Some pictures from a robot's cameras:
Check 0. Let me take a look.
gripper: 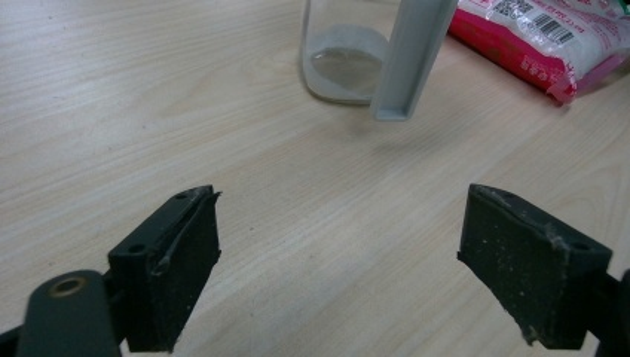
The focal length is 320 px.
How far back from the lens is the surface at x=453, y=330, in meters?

0.124

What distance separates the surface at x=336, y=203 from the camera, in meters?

0.154

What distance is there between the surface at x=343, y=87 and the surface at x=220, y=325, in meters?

0.150

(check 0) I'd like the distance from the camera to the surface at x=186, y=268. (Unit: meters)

0.073

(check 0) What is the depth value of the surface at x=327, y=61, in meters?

0.207

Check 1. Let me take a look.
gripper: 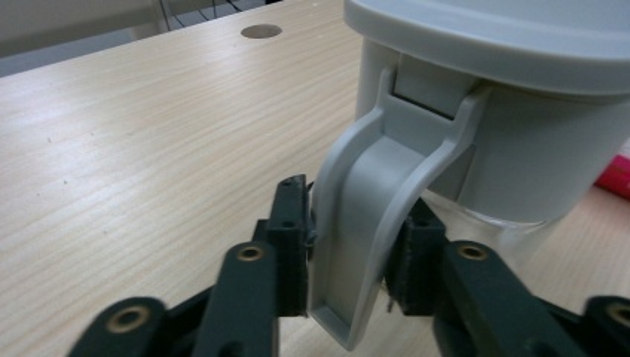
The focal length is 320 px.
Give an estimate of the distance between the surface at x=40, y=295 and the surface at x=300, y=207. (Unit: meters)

0.139

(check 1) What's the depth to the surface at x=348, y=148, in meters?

0.065

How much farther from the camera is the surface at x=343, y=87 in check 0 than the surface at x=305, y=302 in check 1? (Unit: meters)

0.123

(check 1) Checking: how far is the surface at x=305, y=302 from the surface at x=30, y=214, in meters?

0.181

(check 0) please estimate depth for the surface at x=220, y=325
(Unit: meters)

0.114

